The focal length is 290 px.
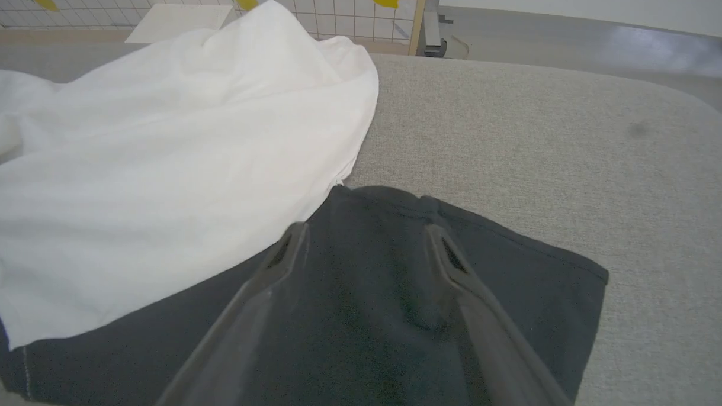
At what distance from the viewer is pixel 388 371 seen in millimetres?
151

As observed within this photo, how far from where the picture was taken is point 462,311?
75 millimetres

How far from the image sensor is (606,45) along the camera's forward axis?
0.868m

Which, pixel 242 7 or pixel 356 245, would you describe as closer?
pixel 356 245

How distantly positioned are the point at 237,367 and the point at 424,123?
0.732 ft

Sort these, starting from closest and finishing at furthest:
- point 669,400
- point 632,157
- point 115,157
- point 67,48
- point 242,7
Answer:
point 669,400 → point 115,157 → point 632,157 → point 67,48 → point 242,7

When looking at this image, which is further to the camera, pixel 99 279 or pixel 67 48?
pixel 67 48

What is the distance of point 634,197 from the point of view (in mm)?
221

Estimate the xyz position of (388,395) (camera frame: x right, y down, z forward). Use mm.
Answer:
(14, 98, 147)

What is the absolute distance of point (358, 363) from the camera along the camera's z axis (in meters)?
0.153

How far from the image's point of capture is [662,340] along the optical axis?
0.567 feet

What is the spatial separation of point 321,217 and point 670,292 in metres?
0.237

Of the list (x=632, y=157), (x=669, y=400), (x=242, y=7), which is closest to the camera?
(x=669, y=400)

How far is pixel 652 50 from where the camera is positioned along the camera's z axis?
0.873m

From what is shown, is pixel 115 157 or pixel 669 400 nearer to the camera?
pixel 669 400

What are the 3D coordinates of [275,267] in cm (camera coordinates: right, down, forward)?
(-2.5, 1.9, 8.6)

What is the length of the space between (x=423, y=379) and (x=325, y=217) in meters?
0.107

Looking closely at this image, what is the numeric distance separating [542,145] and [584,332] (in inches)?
5.62

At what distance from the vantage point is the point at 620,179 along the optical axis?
9.01 inches

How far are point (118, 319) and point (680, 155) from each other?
1.457 feet

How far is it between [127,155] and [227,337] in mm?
208

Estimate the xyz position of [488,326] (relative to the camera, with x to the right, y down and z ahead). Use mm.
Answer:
(30, 29, 69)

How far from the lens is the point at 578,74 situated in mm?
302
